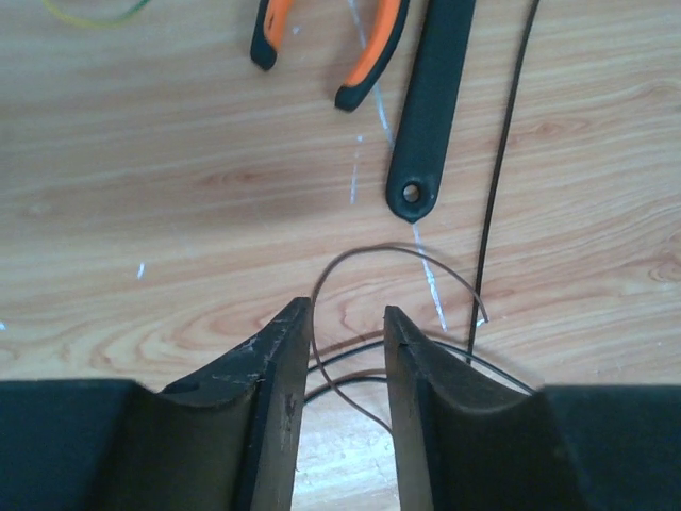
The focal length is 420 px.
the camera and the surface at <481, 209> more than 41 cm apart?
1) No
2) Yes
1) No

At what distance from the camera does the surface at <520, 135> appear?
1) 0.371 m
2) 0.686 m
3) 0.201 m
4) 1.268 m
3) 0.201 m

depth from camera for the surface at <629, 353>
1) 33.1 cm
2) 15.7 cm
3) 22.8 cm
3) 22.8 cm

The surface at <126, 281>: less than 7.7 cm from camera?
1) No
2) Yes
1) No

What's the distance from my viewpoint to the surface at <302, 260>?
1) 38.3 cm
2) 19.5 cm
2) 19.5 cm

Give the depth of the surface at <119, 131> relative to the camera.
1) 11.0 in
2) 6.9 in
2) 6.9 in

